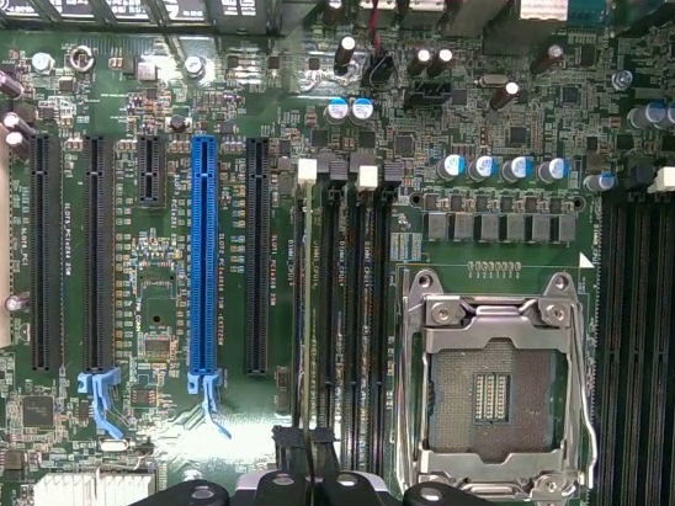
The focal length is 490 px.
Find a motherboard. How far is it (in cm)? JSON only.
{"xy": [202, 243], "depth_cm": 18.7}
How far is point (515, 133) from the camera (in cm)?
19.3
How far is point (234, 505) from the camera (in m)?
0.103
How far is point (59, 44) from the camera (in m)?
0.188
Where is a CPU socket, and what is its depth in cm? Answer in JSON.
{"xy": [492, 403], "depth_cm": 19.7}
